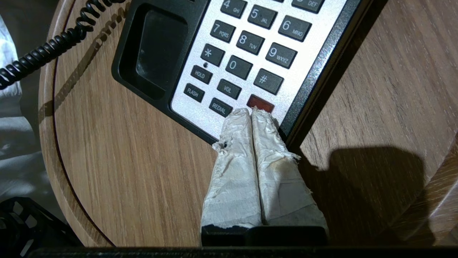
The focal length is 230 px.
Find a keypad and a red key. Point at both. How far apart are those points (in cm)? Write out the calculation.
Keypad: at (250, 41), depth ≈ 12.9 cm
Red key: at (256, 101), depth ≈ 13.0 cm
Offset across the image ≈ 3.4 cm
Depth offset = 13.0 − 12.9 = 0.1 cm
Straight-line distance = √(offset across the image² + depth offset²) = √(3.4² + 0.1²) = 3.4 cm
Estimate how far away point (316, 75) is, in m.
0.116
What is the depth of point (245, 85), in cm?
13.3
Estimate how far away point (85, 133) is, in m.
0.236
